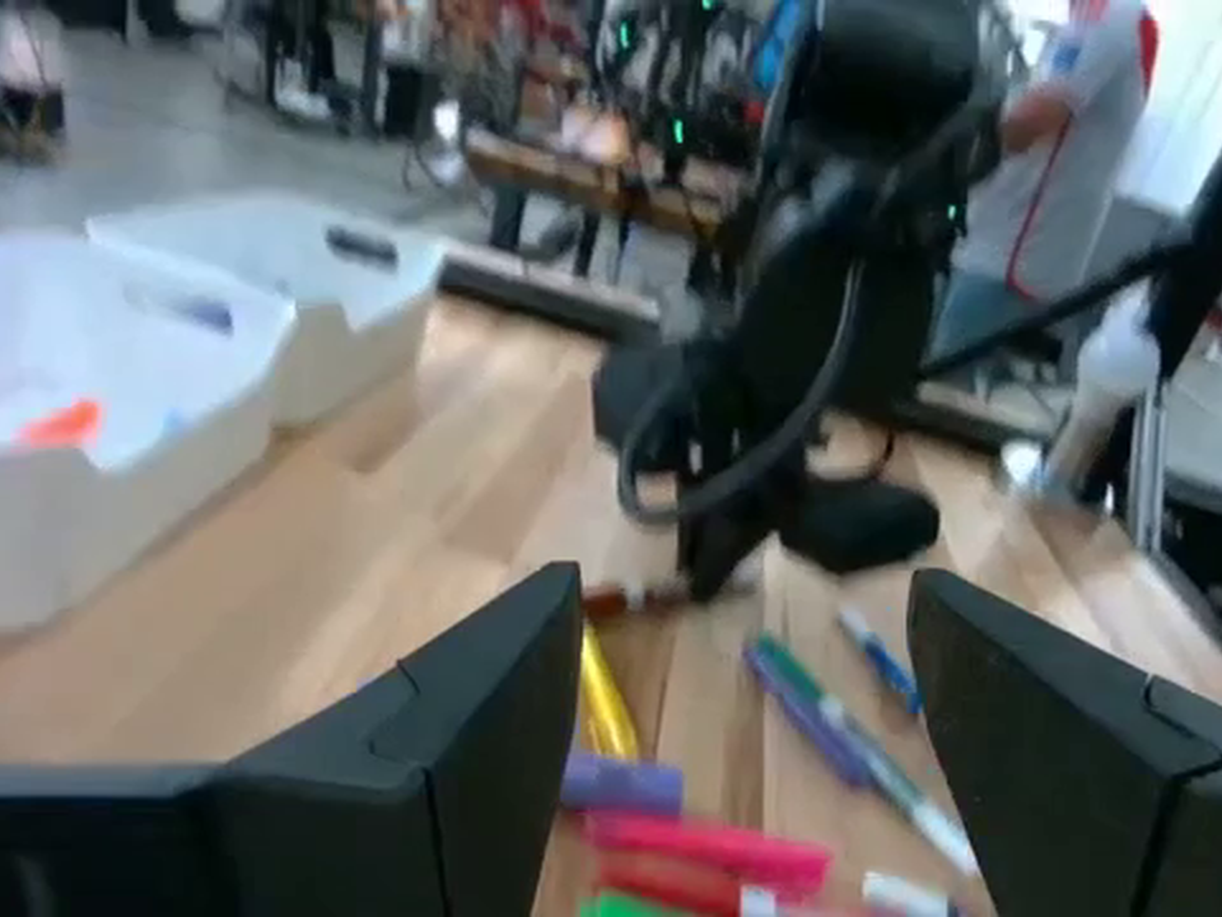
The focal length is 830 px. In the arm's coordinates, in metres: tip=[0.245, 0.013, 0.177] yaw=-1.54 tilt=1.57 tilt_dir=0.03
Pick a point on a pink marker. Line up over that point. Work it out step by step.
Pink marker: pixel (780, 864)
Going straight down, the gripper lands: below the picture
Offset right in the picture ~ 0.067 m
Offset up in the picture ~ 0.124 m
Picture right, in the arm's axes = (cos(yaw), sin(yaw)) = (cos(-1.54), sin(-1.54)) = (0.031, -1.000)
Picture up, in the arm's axes = (-sin(yaw), cos(yaw)) = (1.000, 0.031)
Move = offset right * picture right + offset up * picture up = 0.067 * (0.031, -1.000) + 0.124 * (1.000, 0.031) = (0.126, -0.063) m
New position = tip + move = (0.245, 0.013) + (0.126, -0.063) = (0.371, -0.050) m
Length of the move = sqrt(0.126**2 + (-0.063)**2) = 0.141 m
Lined up already (within 0.02 m)? 0.141 >= 0.02, so no
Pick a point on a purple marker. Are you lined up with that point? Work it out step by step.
Purple marker: pixel (821, 734)
Going straight down, the gripper lands: below the picture
Offset right in the picture ~ 0.091 m
Offset up in the picture ~ 0.196 m
Picture right, in the arm's axes = (cos(yaw), sin(yaw)) = (cos(-1.54), sin(-1.54)) = (0.031, -1.000)
Picture up, in the arm's axes = (-sin(yaw), cos(yaw)) = (1.000, 0.031)
Move = offset right * picture right + offset up * picture up = 0.091 * (0.031, -1.000) + 0.196 * (1.000, 0.031) = (0.199, -0.085) m
New position = tip + move = (0.245, 0.013) + (0.199, -0.085) = (0.444, -0.072) m
Length of the move = sqrt(0.199**2 + (-0.085)**2) = 0.216 m
Lined up (within 0.02 m)? 0.216 >= 0.02, so no
